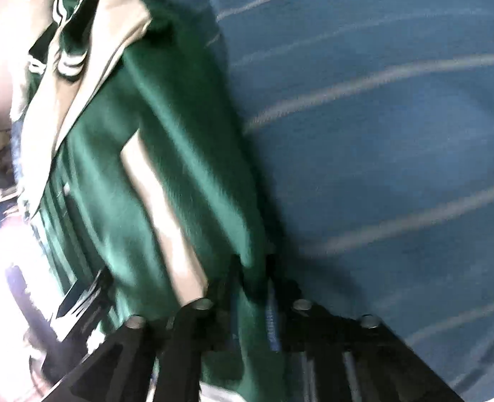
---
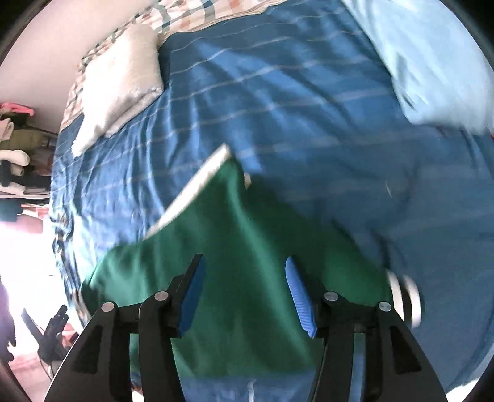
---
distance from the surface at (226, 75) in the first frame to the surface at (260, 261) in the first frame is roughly 10.3 cm
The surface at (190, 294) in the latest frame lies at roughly 7.9 cm from the camera.
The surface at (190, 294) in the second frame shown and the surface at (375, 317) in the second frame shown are 8.3 cm apart.
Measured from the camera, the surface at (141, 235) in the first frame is 12.4 cm away.
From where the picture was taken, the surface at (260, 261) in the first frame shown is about 9.8 cm away.
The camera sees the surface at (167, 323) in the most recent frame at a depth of 6.0 cm.
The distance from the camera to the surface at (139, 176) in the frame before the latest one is 11.9 cm.
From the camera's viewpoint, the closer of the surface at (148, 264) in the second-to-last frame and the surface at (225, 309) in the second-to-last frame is the surface at (225, 309) in the second-to-last frame.
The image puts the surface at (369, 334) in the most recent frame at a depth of 5.3 cm.
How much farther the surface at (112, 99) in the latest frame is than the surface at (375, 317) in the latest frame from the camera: 26.2 cm.
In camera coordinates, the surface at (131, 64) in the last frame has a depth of 29.3 cm.
